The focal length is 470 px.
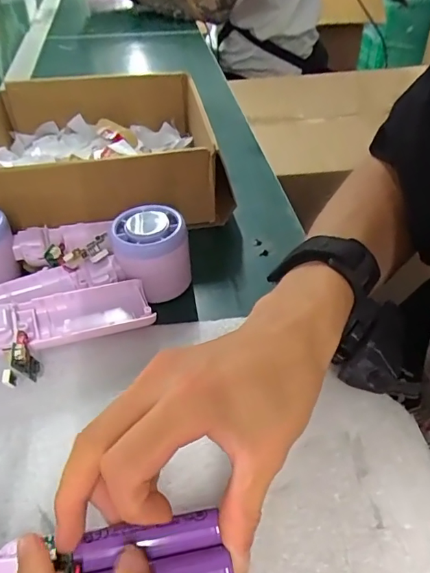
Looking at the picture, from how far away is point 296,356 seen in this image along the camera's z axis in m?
0.22

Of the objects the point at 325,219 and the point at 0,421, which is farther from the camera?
the point at 325,219

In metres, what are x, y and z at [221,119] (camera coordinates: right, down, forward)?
(0.008, -0.210, 0.633)

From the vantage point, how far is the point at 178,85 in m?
0.56

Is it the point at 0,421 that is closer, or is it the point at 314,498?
the point at 314,498

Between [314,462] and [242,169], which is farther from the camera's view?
[242,169]

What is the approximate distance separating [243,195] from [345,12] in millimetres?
1496

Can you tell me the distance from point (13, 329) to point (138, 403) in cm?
13.2

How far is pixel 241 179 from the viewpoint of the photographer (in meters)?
0.50

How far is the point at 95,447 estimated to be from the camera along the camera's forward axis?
19.2 cm

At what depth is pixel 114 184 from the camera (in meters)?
0.39

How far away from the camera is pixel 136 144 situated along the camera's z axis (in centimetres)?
51.1

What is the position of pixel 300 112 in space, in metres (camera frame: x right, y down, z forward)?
(0.148, -0.296, 0.851)

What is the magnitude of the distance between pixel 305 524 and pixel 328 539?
1.3cm

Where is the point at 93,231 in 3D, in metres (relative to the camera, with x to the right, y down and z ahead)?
(-0.103, -0.045, 0.411)

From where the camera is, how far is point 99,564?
0.634 feet

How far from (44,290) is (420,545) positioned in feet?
0.96

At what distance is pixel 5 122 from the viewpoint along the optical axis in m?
0.52

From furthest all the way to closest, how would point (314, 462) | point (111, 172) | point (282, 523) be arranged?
point (111, 172), point (314, 462), point (282, 523)

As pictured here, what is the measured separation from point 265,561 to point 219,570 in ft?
0.11

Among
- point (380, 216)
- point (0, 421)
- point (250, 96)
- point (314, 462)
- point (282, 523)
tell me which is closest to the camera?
point (282, 523)

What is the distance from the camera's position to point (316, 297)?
0.25m

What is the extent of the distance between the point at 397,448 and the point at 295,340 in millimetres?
95
